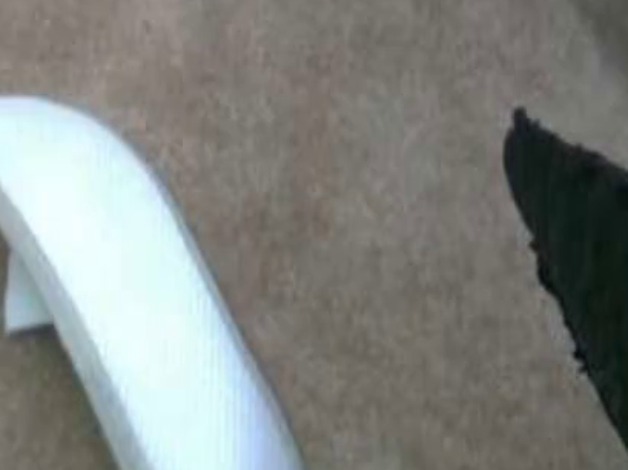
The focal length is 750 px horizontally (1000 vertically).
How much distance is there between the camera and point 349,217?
453 millimetres

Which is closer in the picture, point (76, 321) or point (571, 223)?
point (571, 223)

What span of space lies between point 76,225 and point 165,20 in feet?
0.70

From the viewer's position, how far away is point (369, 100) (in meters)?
0.52

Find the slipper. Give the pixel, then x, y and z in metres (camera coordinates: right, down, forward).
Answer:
(129, 324), at (-0.081, 0.030, 0.328)

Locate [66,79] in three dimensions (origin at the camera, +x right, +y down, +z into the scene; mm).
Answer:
(-164, -78, 478)

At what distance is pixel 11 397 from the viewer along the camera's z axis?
0.35 m

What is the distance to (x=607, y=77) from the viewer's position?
1.869 ft

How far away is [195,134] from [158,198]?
0.254 ft

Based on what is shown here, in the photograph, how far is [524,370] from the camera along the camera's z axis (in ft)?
1.36

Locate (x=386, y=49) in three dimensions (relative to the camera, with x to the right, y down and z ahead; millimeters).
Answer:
(48, -100, 550)

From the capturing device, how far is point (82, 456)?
1.111 ft

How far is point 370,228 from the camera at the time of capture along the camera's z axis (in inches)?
17.77

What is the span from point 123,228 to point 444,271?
18.2 centimetres

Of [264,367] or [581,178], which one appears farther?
[264,367]

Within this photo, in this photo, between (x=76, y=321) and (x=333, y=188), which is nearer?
(x=76, y=321)

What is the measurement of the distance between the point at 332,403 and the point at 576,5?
359mm

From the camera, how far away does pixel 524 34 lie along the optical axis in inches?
23.02
